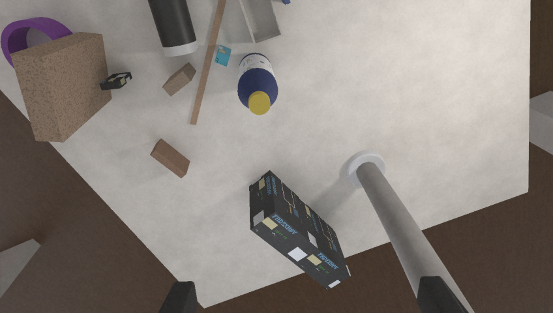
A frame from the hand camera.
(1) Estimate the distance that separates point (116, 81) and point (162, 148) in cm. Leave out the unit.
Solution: 15
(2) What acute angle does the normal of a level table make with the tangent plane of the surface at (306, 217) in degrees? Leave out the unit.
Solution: 0
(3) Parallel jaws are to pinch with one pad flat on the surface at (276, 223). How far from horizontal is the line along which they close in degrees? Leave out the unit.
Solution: 90
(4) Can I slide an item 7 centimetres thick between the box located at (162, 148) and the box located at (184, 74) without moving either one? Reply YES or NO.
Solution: YES.
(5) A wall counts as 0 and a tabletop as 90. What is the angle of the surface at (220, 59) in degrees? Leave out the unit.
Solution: 90
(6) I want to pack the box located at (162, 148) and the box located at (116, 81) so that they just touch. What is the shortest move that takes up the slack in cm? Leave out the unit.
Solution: 13
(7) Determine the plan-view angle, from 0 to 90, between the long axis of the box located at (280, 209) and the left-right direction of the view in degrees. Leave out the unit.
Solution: 50
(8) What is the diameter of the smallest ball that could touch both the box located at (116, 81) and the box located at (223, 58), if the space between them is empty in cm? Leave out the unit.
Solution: 16
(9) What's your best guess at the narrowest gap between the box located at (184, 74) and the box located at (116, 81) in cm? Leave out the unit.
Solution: 7
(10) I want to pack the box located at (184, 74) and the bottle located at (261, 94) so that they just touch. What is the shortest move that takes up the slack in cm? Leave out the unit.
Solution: 8
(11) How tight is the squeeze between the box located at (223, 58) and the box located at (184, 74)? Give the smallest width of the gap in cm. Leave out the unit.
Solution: 5
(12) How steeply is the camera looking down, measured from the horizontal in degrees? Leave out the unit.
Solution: 60
